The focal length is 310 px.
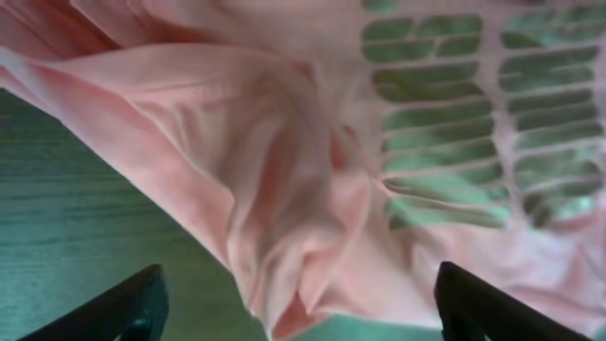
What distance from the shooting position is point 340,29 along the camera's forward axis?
14.1 cm

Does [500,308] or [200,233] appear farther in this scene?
[200,233]

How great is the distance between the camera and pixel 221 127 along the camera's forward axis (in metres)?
0.137

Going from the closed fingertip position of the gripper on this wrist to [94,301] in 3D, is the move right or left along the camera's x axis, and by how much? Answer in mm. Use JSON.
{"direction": "left", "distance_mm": 47}

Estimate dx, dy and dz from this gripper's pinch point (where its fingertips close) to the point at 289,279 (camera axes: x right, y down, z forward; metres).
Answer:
(-0.006, 0.019, 0.054)

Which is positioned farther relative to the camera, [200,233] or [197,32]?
[200,233]

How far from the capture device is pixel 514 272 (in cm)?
20.1

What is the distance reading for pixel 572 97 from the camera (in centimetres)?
18.1

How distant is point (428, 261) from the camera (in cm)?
18.1

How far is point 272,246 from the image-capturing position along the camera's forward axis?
142mm

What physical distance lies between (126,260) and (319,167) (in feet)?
0.337

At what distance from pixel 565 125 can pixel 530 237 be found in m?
0.072

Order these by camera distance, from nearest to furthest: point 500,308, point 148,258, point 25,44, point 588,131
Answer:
1. point 500,308
2. point 25,44
3. point 148,258
4. point 588,131

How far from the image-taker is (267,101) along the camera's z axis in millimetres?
138

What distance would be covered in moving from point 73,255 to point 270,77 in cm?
12.2

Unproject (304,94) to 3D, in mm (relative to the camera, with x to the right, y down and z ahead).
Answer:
(0, -36, 142)

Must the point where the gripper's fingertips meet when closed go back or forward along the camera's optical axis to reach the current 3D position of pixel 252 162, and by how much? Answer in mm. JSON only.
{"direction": "forward", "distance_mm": 44}

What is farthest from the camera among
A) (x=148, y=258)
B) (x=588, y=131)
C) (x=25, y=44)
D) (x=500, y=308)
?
(x=588, y=131)

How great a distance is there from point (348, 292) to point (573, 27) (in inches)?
7.53

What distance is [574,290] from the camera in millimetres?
217

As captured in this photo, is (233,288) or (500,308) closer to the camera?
(500,308)

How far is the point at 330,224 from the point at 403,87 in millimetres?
78

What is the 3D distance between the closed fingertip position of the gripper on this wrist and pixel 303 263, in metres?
0.058

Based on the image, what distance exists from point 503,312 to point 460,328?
0.067 feet

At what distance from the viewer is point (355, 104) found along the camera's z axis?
0.151m

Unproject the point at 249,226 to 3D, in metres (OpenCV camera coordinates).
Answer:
(-0.025, 0.026, 0.143)

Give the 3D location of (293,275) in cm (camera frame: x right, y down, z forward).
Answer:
(-0.5, 5.0, 14.9)
